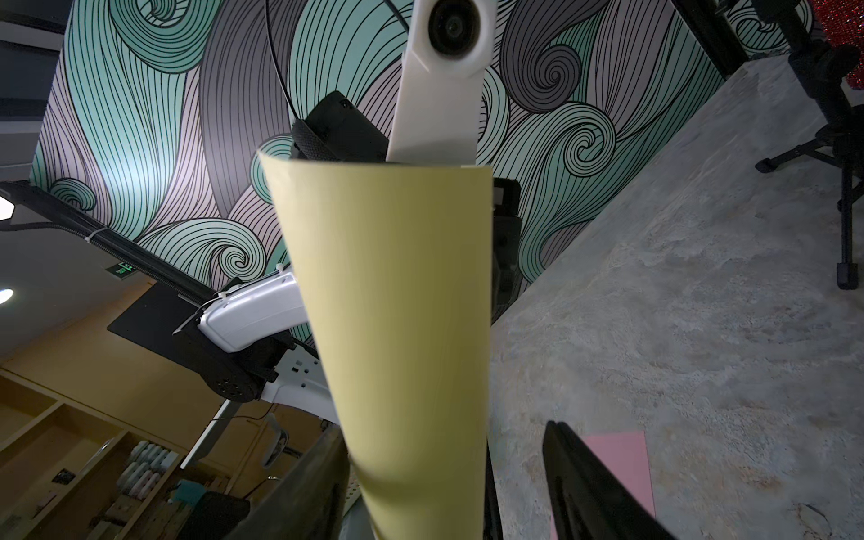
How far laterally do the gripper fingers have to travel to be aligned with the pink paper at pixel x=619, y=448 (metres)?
0.200 to the right
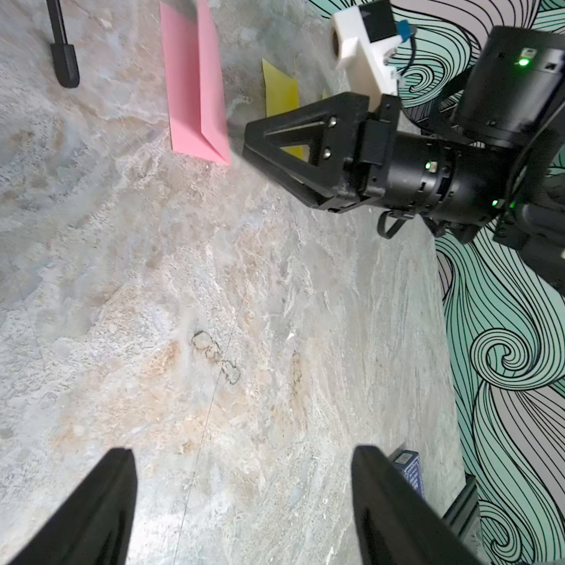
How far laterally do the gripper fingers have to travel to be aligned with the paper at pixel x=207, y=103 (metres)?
0.030 to the left
